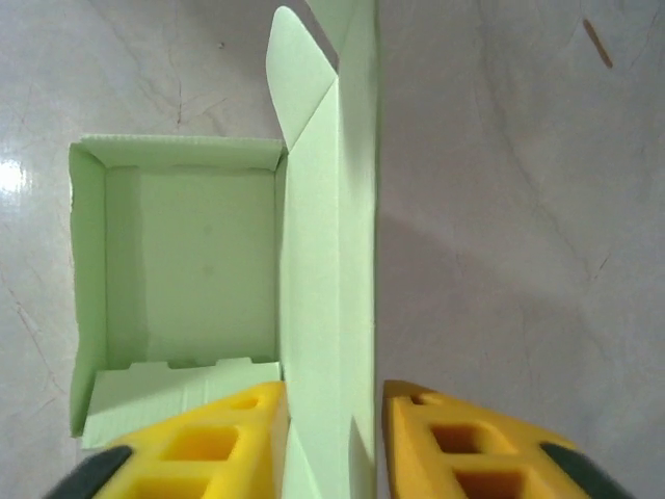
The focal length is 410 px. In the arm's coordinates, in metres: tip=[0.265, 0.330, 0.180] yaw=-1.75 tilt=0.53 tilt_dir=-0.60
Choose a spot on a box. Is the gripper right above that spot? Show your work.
Box: pixel (197, 260)
Spot straight below the gripper: (270, 313)
Offset right in the image ≈ -0.043 m
Offset up in the image ≈ 0.033 m
Image right, in the arm's axes = (cos(yaw), sin(yaw)) = (cos(-1.75), sin(-1.75)) = (-0.178, -0.984)
Image up, in the arm's axes = (-sin(yaw), cos(yaw)) = (0.984, -0.178)
Move = offset right × image right + offset up × image up = -0.043 × (-0.178, -0.984) + 0.033 × (0.984, -0.178) = (0.040, 0.036) m
New position = tip + move = (0.265, 0.330) + (0.040, 0.036) = (0.305, 0.366) m
Distance to move = √(0.040² + 0.036²) = 0.054 m
Lined up (within 0.02 m)? 0.054 ≥ 0.02, so no
